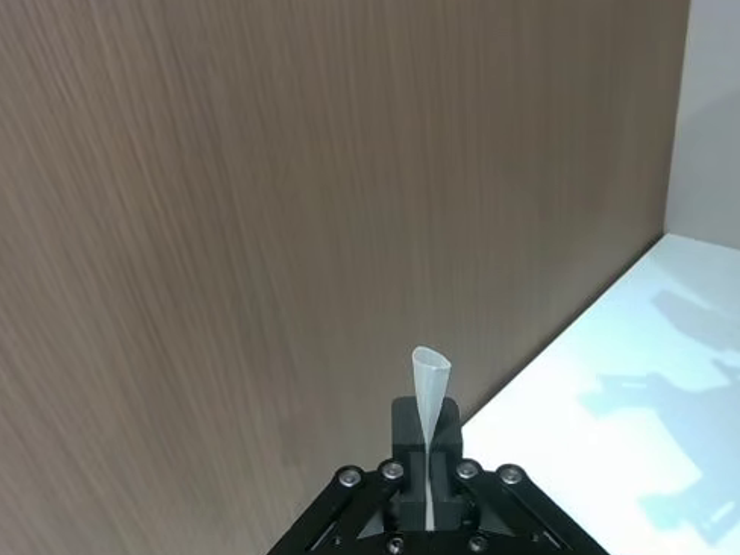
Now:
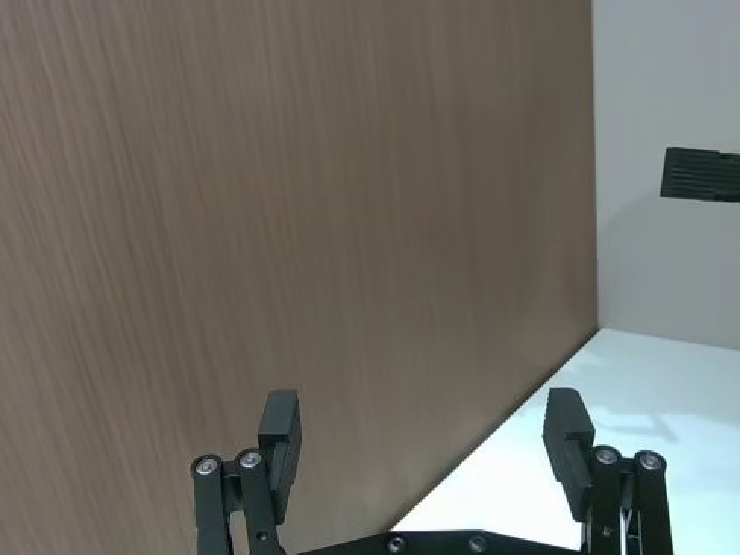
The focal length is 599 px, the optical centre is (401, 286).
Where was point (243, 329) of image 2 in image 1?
[306, 259]
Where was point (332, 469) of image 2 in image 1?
[391, 389]
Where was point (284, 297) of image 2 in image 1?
[348, 223]
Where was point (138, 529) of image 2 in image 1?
[207, 459]
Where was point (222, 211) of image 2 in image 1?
[283, 132]
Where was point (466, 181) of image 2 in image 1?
[544, 80]
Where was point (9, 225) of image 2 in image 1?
[57, 164]
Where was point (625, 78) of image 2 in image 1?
out of view
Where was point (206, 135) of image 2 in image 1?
[266, 45]
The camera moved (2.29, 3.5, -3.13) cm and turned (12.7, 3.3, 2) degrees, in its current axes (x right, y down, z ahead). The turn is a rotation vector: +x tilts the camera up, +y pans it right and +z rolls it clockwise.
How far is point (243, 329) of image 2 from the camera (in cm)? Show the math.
In image 1: (306, 259)
Lens distortion: small
Corrected for the turn = (306, 259) rotated by (-12.7, -3.3, -2) degrees = (270, 397)
Parallax in y = 397 - 329 = 68 px
Pixels from centre = 397 - 286 = 111 px
Depth = (focal length × move down - pixels from centre × move ahead) / parallax = (599 × 3.5 - 111 × (-3.13)) / 68 = (2096.5 - (-347.43)) / 68 = 2443.93 / 68 = 35.9 cm
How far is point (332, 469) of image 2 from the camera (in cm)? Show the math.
In image 1: (391, 389)
Lens distortion: small
Corrected for the turn = (391, 389) rotated by (-12.7, -3.3, -2) degrees = (361, 535)
Parallax in y = 535 - 469 = 66 px
Pixels from centre = 535 - 286 = 249 px
Depth = (focal length × move down - pixels from centre × move ahead) / parallax = (599 × 3.5 - 249 × (-3.13)) / 66 = (2096.5 - (-779.37)) / 66 = 2875.87 / 66 = 43.6 cm
